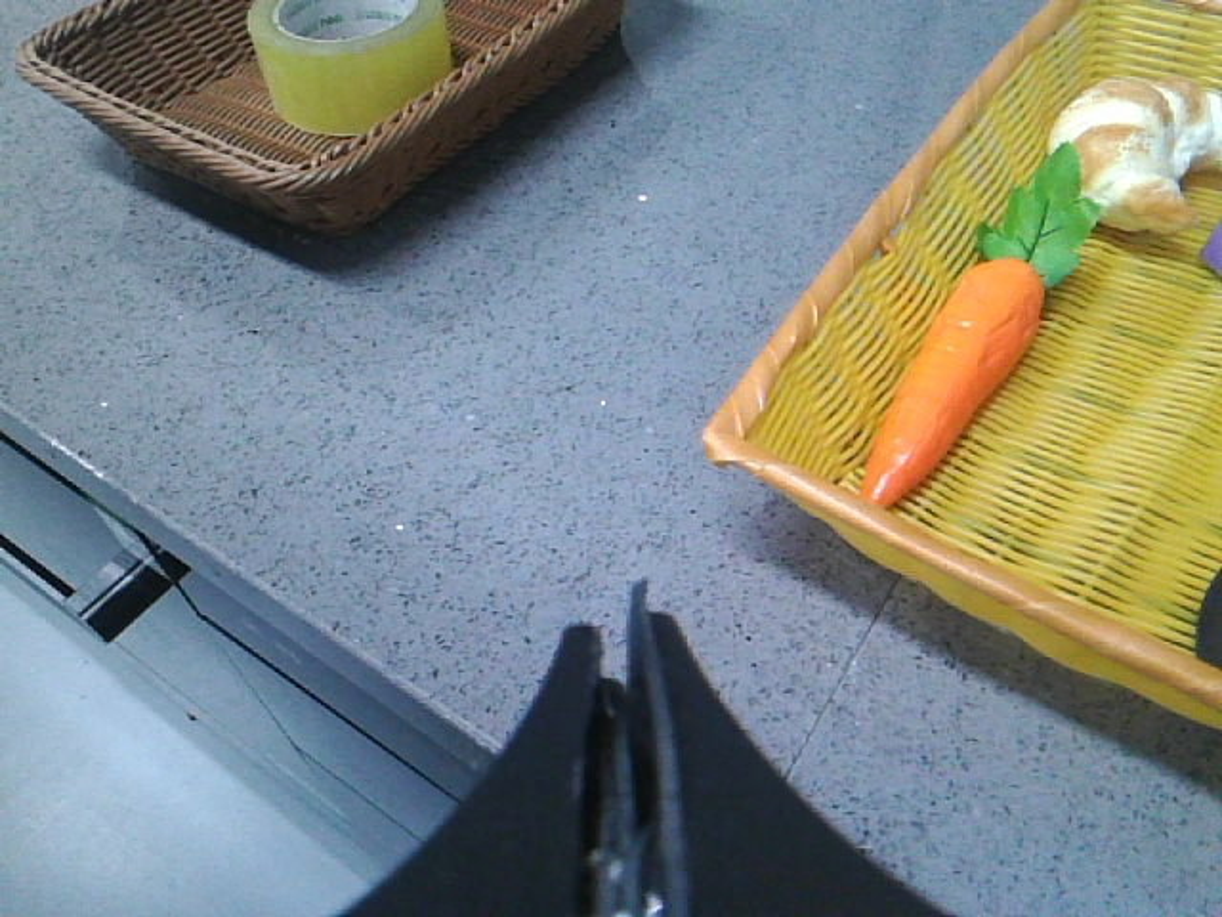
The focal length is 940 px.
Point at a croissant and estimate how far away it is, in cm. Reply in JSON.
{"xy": [1131, 151], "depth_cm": 42.9}
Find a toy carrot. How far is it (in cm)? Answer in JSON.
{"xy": [959, 369], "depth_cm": 37.3}
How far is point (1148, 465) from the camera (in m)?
0.375
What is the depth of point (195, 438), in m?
0.416
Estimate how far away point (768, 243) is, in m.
0.490
